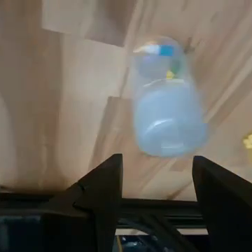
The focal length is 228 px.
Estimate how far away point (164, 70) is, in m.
0.113
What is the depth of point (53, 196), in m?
0.272
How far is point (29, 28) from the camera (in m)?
0.120
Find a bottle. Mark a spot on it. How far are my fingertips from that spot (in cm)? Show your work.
Where the fingertips would meet: at (161, 167), depth ≈ 11.0 cm
Bottle: at (164, 115), depth ≈ 9.7 cm
Forward = object depth − fingertip depth = 9.7 − 11.0 = -1.3 cm
Right of the fingertips ≈ 0.0 cm
Down from the fingertips ≈ -2.5 cm
Straight-line distance = √(forward² + right² + down²) = √((-1.3)² + 0.0² + (-2.5)²) = 2.8 cm
